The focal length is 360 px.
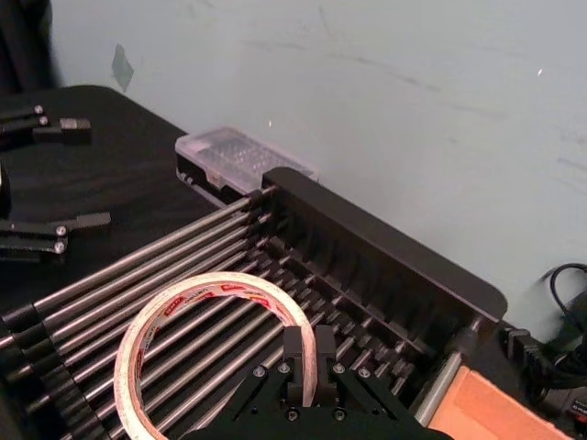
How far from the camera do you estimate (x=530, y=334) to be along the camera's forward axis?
302 millimetres

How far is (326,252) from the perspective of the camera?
31.7cm

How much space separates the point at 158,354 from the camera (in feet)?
0.852

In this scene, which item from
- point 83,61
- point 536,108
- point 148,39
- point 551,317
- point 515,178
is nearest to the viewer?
point 536,108

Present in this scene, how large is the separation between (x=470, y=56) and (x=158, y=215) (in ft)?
1.085

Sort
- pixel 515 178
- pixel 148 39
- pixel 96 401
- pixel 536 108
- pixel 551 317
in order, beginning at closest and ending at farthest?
pixel 96 401 < pixel 536 108 < pixel 515 178 < pixel 551 317 < pixel 148 39

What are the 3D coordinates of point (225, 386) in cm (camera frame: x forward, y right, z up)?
(25.1, -4.9, -11.2)

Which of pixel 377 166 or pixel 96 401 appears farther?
pixel 377 166

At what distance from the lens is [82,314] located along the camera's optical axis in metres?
0.237

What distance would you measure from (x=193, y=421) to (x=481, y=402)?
198 mm

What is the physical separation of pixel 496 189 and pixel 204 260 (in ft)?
0.832

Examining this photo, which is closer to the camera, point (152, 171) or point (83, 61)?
point (152, 171)

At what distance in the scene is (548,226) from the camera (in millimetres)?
284

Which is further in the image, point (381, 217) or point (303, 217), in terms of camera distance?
point (381, 217)

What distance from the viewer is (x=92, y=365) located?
0.241 m

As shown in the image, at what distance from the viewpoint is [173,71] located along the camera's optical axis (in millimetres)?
530

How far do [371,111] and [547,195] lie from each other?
0.540 feet

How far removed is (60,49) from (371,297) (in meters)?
0.851

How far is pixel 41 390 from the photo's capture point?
0.739 feet

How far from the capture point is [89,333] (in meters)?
0.245

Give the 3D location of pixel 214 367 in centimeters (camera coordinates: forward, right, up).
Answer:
(26.2, -5.9, -10.3)

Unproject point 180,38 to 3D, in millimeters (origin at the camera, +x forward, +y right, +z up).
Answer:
(491, -158, 257)

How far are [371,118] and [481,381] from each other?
24.2cm
